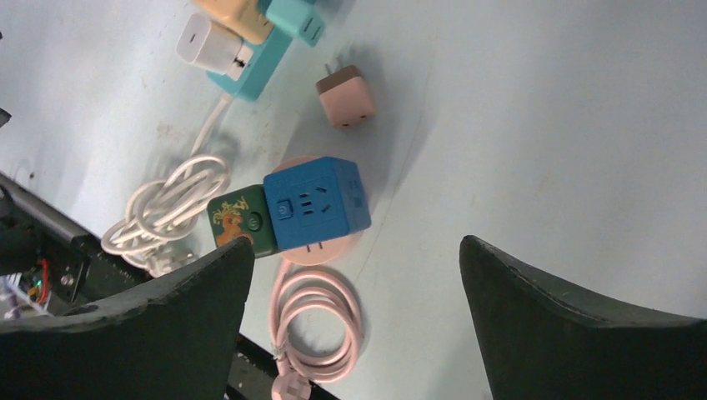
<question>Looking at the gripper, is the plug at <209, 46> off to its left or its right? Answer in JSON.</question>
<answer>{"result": "left"}</answer>
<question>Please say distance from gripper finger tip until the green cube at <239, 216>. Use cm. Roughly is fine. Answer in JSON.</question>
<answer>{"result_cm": 16}</answer>
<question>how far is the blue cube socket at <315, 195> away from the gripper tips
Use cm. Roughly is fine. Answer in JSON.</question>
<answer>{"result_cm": 12}</answer>
